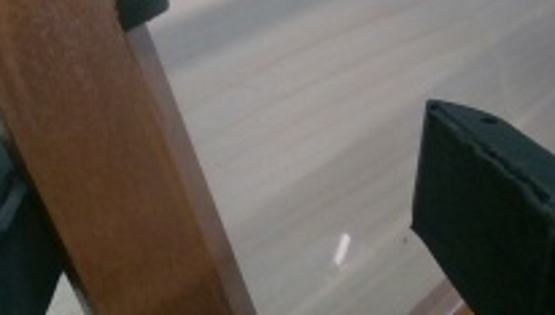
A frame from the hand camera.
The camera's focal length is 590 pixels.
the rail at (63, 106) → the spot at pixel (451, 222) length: 56 millimetres.
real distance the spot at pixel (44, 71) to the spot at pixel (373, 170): 154 millimetres.
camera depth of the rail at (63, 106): 72 millimetres.
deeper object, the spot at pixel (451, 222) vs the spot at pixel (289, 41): The spot at pixel (289, 41).
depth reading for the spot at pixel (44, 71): 70 millimetres.
